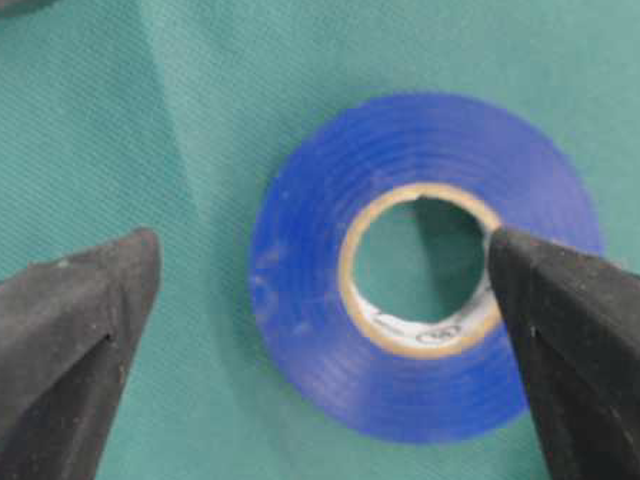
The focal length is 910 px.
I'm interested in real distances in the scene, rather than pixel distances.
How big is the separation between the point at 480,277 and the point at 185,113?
76 millimetres

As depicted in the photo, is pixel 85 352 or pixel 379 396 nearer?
pixel 85 352

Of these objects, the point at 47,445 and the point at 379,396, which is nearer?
the point at 47,445

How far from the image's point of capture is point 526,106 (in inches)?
8.04

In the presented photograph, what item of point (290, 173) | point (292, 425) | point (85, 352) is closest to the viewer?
point (85, 352)

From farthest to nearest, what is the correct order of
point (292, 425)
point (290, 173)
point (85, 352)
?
point (292, 425)
point (290, 173)
point (85, 352)

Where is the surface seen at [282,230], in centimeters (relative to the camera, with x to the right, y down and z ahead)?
(-0.8, -0.2, 19.1)

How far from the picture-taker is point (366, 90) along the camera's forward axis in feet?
0.667

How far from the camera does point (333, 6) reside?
201mm

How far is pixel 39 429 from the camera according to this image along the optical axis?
0.132 meters

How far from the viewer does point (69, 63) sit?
0.202 metres

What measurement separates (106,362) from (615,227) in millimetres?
122

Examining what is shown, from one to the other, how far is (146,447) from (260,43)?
0.319 feet

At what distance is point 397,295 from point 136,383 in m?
0.064

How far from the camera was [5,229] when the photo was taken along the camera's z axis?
20.7 cm

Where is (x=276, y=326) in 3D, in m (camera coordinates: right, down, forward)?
(-0.009, 0.018, 0.193)

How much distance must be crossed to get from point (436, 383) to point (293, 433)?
0.039 m

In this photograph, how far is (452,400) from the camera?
19.4 cm

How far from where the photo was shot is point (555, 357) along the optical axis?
0.141m

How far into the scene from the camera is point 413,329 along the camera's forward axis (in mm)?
204

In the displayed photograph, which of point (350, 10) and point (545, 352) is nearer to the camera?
point (545, 352)

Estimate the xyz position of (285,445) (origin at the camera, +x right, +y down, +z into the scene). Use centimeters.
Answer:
(-0.8, 4.8, 21.4)
